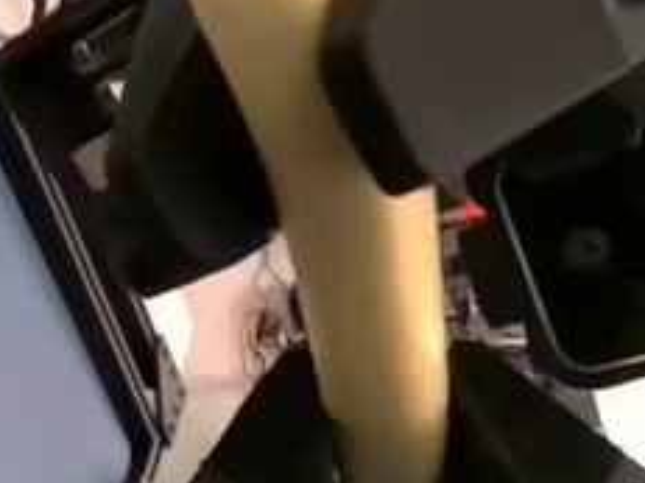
[request] How do the surface at (436, 459) and the surface at (640, 291) compare, which is closer to the camera?
[1] the surface at (640, 291)
[2] the surface at (436, 459)
[reply] 2
[request] depth from camera for the surface at (32, 325)
[1] 7.2 centimetres
[2] 54.1 centimetres
[3] 27.6 centimetres
[4] 14.1 centimetres
[reply] 2
[request] Please tell me the depth of the surface at (484, 406) as seen from the camera.
[1] 8.5 centimetres
[2] 5.8 centimetres
[3] 4.0 centimetres
[reply] 1
[request] For this image, determine the depth of the surface at (517, 456).
[1] 7.5 centimetres
[2] 2.2 centimetres
[3] 4.0 centimetres
[4] 1.2 centimetres
[reply] 1
[request] Give the 3D distance separating the surface at (436, 459) and the surface at (381, 422). I need it in centimetres.
[reply] 0.7 centimetres
